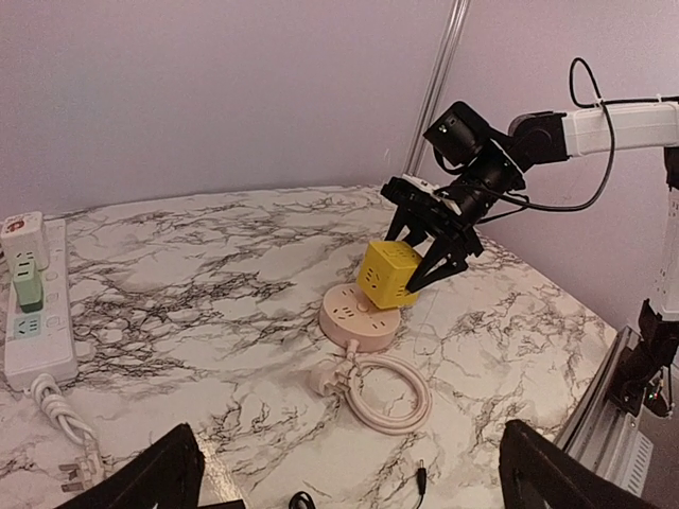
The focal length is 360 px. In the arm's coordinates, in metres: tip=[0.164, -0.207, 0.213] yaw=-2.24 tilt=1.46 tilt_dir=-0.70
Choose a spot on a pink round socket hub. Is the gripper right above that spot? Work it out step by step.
Pink round socket hub: pixel (350, 317)
Going straight down, the gripper lands: below the picture
Error right in the picture: about 0.047 m
Error up in the picture: about 0.279 m
Picture right, in the arm's axes = (cos(yaw), sin(yaw)) = (cos(-2.24), sin(-2.24)) = (-0.620, -0.784)
Picture up, in the arm's axes = (-sin(yaw), cos(yaw)) = (0.784, -0.620)
Move = error right * picture right + error up * picture up = 0.047 * (-0.620, -0.784) + 0.279 * (0.784, -0.620) = (0.190, -0.210) m
Target = tip + move = (0.164, -0.207) + (0.190, -0.210) = (0.354, -0.417) m
Distance to move = sqrt(0.190^2 + (-0.210)^2) = 0.283 m
Lined up (within 0.02 m)? 0.283 >= 0.02, so no
